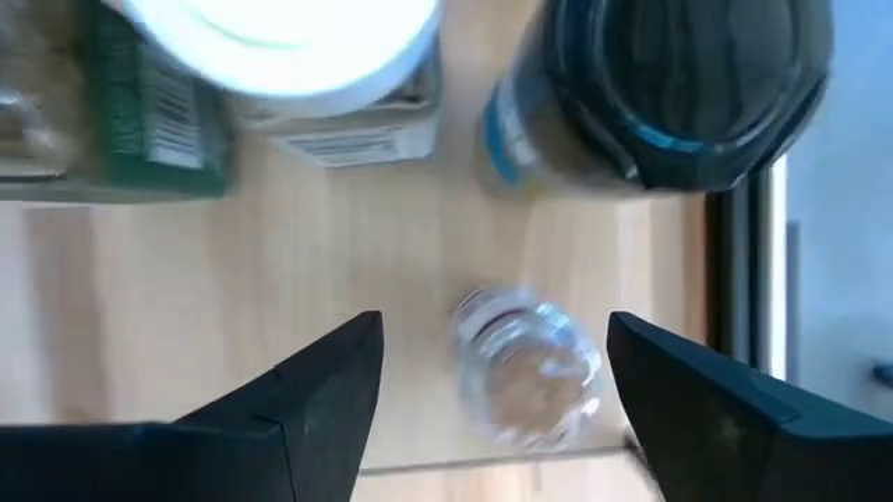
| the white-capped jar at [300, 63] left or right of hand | left |
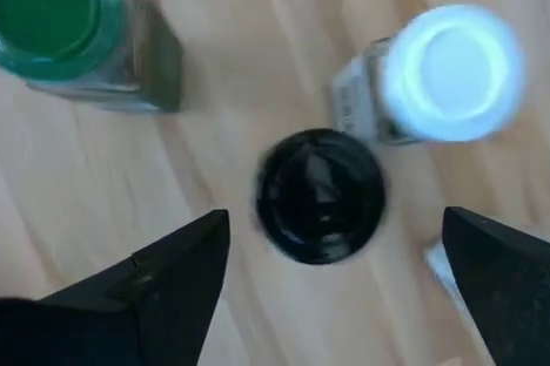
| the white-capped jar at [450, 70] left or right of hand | right |
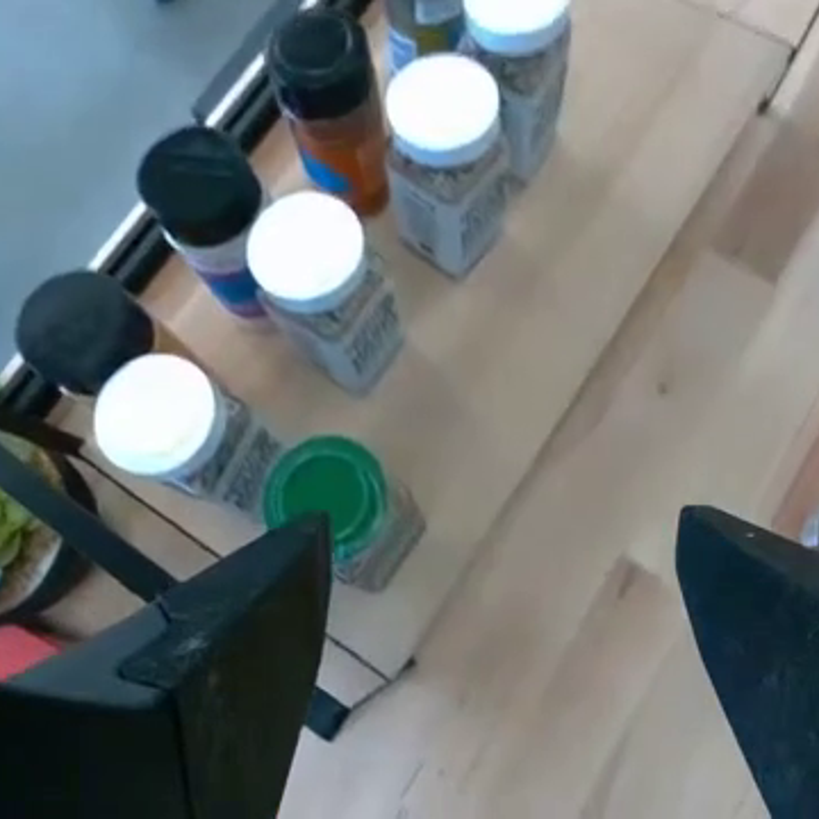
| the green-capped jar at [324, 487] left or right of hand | left |
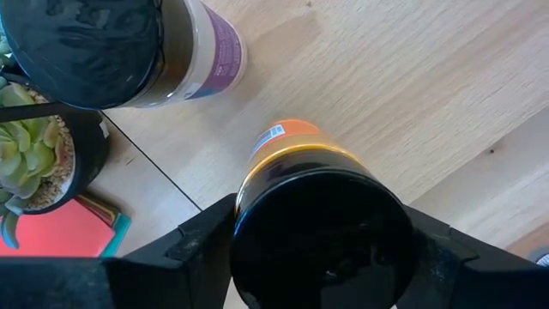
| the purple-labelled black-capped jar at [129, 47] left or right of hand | left |
